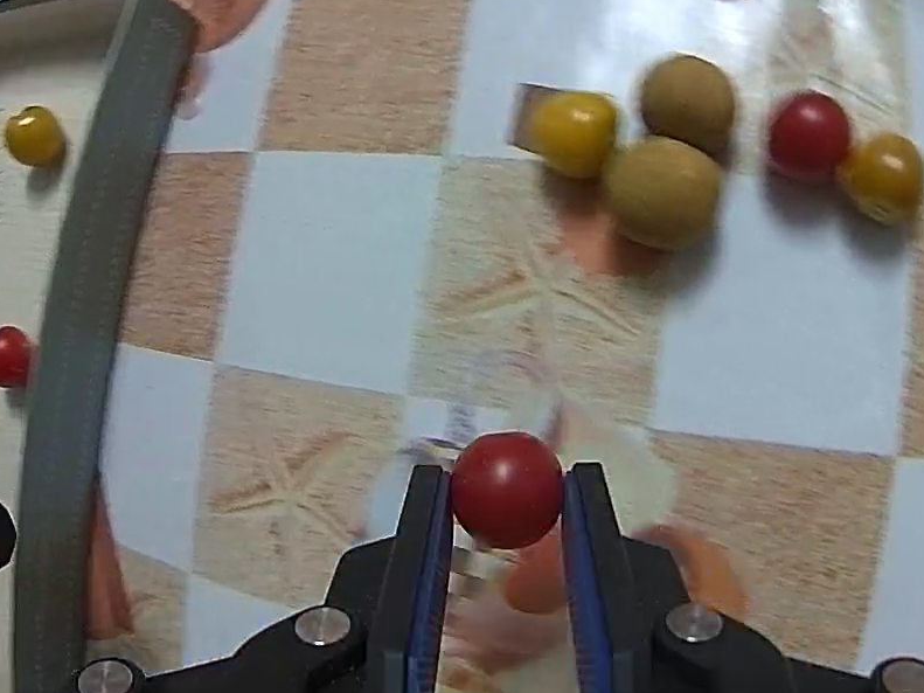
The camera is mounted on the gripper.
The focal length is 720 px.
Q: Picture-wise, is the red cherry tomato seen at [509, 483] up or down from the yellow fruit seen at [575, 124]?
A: down
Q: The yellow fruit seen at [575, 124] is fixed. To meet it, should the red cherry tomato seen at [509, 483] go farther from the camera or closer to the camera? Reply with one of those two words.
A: farther
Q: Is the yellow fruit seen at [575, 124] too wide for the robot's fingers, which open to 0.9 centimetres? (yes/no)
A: yes
